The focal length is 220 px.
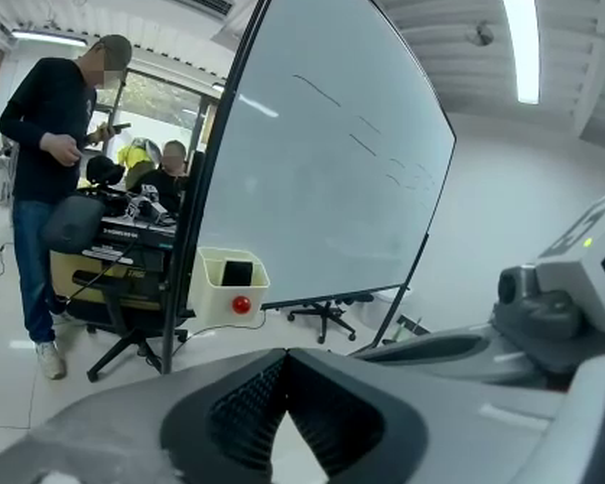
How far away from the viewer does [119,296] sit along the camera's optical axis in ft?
2.218

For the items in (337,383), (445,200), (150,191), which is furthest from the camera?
(445,200)

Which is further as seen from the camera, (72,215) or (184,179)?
(72,215)

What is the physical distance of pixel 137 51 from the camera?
6.783 ft

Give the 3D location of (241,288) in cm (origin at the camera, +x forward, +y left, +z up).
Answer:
(34.3, 9.8, -7.6)

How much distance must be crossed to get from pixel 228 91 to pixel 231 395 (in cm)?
39.4

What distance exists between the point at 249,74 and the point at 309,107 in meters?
0.144

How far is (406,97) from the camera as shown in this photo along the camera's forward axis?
59.8 centimetres

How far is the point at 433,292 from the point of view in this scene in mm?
2574

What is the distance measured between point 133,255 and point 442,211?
3.122m

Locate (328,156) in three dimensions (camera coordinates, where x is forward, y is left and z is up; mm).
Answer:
(485, -63, 196)

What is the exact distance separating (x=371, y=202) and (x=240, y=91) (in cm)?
49.1

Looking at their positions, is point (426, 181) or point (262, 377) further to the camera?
point (426, 181)

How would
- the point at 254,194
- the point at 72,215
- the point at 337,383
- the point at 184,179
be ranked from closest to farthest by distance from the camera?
the point at 337,383, the point at 184,179, the point at 254,194, the point at 72,215

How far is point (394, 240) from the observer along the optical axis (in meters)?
0.867

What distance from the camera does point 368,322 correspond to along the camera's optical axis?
2342mm

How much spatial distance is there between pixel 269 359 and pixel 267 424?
1.31 inches

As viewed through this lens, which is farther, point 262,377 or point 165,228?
point 165,228

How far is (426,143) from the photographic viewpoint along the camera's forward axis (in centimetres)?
77.9

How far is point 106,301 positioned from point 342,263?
0.898 metres

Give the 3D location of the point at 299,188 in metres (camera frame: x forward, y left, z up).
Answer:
(0.467, 0.005, 0.117)

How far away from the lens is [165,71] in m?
2.477

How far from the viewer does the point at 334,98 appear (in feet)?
1.420
